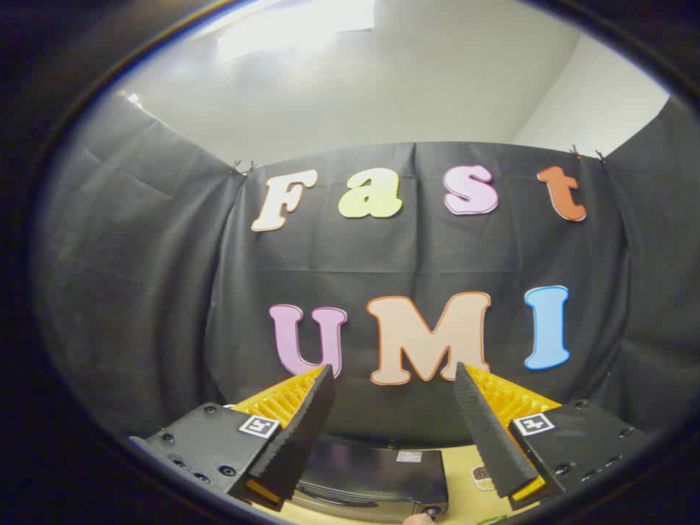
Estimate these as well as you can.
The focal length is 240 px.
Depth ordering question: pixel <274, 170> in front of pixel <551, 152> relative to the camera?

no

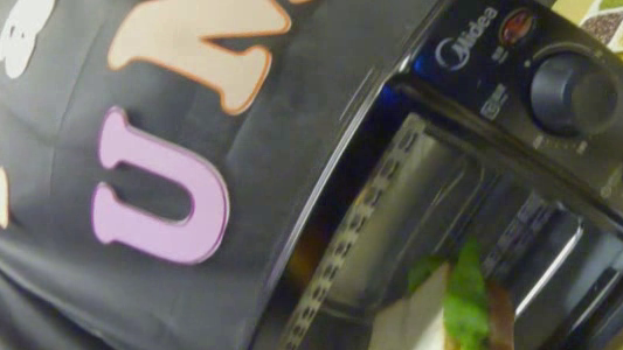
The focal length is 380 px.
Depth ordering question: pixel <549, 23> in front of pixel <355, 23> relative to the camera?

yes

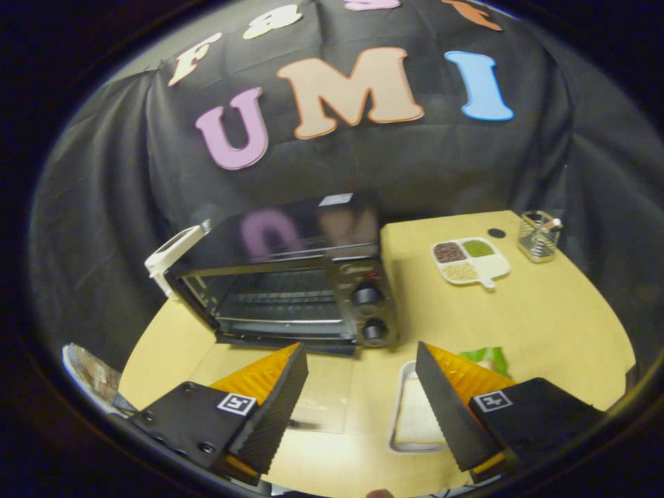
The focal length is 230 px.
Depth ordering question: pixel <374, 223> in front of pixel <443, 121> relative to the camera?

yes

